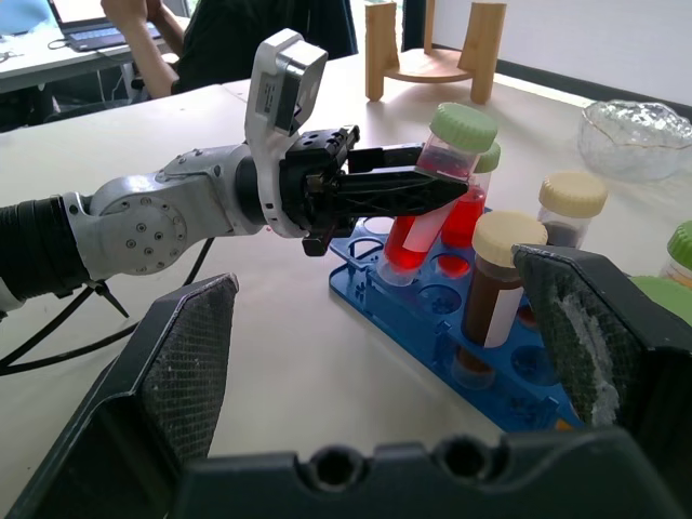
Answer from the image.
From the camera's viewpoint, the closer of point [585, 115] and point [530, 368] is point [530, 368].
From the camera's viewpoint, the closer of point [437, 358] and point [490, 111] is point [437, 358].
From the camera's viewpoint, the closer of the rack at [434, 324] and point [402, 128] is the rack at [434, 324].
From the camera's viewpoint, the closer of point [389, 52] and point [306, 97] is point [306, 97].
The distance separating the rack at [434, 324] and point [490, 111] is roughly 19.9 in.
